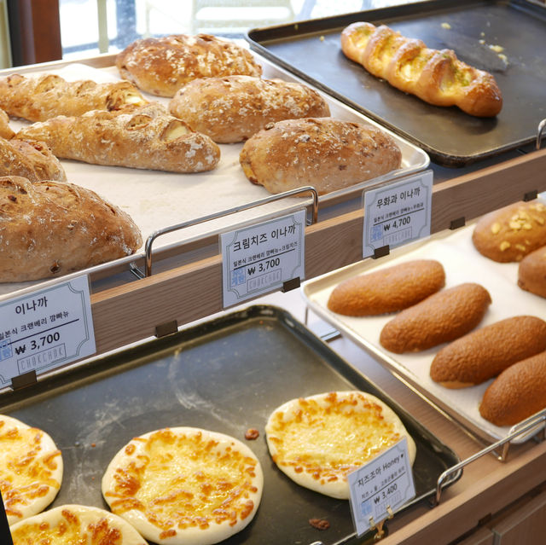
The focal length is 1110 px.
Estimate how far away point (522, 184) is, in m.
1.040
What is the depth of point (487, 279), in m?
1.456
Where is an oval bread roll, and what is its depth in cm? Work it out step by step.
Pixel: (318, 155)
Edge pixels: (240, 159), (400, 152)
Apparent size = √((400 − 240)² + (159 − 152)²) = 160 px
Real size ≈ 13.8 cm
Depth = focal length × real size / apparent size = 1110 × 13.8 / 160 = 95.7 cm
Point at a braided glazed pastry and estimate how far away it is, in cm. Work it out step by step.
Pixel: (421, 70)
Edge pixels: (341, 34), (502, 106)
Apparent size = √((502 − 341)² + (106 − 34)²) = 176 px
Real size ≈ 18.4 cm
Depth = focal length × real size / apparent size = 1110 × 18.4 / 176 = 116.0 cm
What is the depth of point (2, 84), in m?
1.041
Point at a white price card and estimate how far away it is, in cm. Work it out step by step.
Pixel: (380, 487)
Edge pixels: (356, 530), (407, 442)
Apparent size = √((407 − 356)² + (530 − 442)²) = 102 px
Real size ≈ 9.6 cm
Depth = focal length × real size / apparent size = 1110 × 9.6 / 102 = 104.5 cm
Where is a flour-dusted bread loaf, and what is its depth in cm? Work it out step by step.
Pixel: (128, 141)
Edge pixels: (22, 129), (218, 149)
Apparent size = √((218 − 22)² + (149 − 129)²) = 197 px
Real size ≈ 16.9 cm
Depth = focal length × real size / apparent size = 1110 × 16.9 / 197 = 95.2 cm
